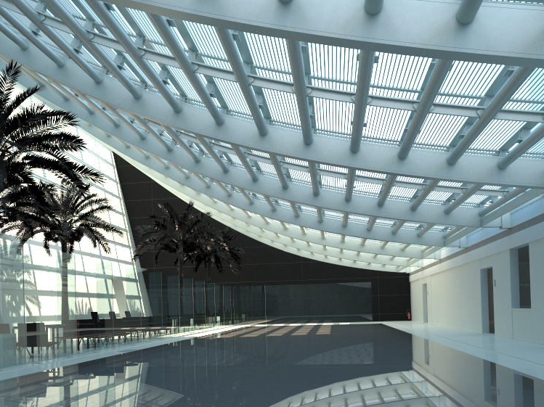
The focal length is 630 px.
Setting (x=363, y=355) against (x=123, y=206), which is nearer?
(x=363, y=355)

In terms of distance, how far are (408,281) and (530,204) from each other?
26.7 metres

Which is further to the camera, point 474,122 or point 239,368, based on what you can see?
point 239,368

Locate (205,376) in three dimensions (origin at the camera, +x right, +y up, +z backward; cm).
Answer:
(-113, -291, -1040)

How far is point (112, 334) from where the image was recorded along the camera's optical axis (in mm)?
18862

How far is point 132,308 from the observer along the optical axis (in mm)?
20952

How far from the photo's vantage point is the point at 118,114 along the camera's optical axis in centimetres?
1772

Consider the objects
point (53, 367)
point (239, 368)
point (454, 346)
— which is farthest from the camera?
point (454, 346)

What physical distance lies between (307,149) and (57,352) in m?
7.78

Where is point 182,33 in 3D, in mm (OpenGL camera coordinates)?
(-1395, 2593, -10233)

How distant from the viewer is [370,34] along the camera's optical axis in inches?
285

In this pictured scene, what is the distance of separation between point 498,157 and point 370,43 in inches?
265

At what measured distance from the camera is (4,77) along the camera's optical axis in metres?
14.6

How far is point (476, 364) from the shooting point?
37.6 feet

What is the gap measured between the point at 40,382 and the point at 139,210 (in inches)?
1429

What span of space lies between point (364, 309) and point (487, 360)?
29.8 m

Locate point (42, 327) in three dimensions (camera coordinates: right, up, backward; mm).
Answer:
(-5356, -2867, -14260)

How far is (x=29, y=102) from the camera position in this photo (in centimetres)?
3364

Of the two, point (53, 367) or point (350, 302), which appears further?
point (350, 302)

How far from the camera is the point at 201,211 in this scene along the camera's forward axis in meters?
44.7

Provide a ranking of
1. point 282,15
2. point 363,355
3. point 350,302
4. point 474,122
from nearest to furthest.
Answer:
point 282,15, point 474,122, point 363,355, point 350,302

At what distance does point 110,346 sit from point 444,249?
16933mm

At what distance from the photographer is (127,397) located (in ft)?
25.9
